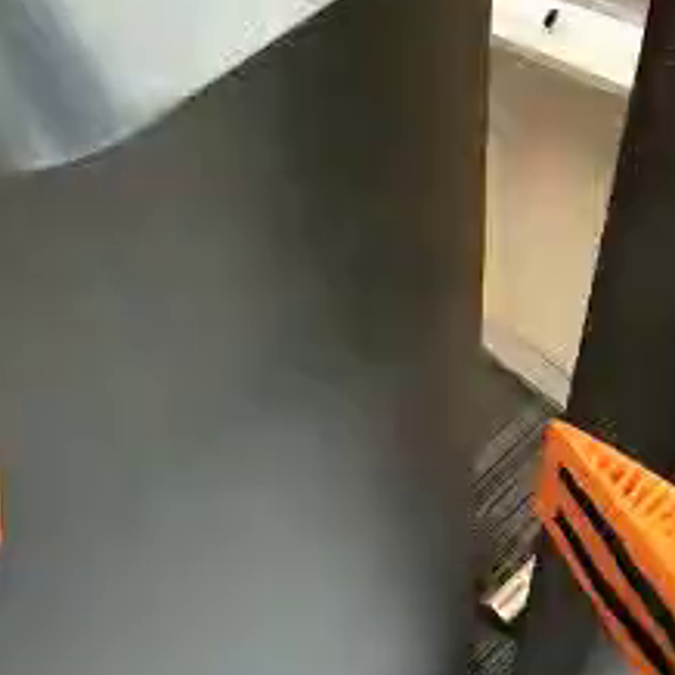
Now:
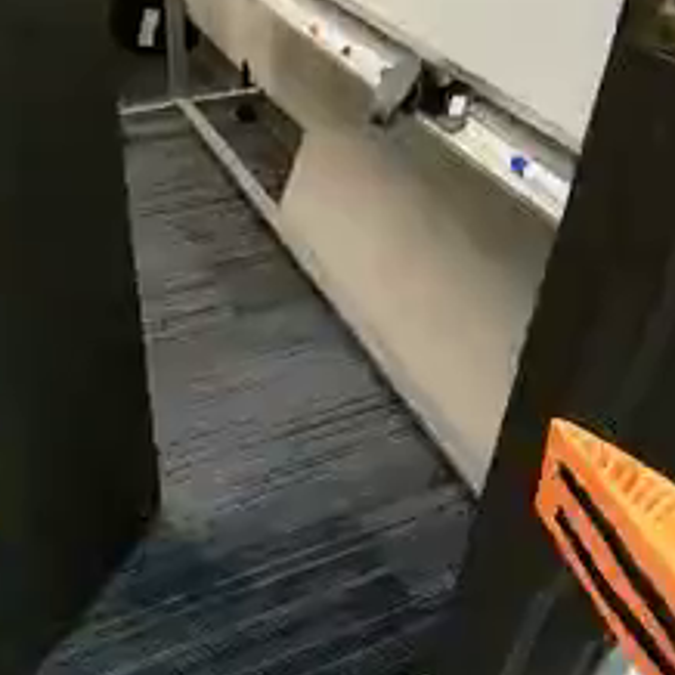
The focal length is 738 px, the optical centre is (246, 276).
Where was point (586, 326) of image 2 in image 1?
out of view
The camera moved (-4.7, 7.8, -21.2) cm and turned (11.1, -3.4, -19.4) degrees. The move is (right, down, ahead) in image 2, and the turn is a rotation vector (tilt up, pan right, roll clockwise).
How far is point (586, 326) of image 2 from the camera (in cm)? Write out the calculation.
Same point in image 1: out of view, so can't triangulate
Depth by eye ≈ 41.7 cm
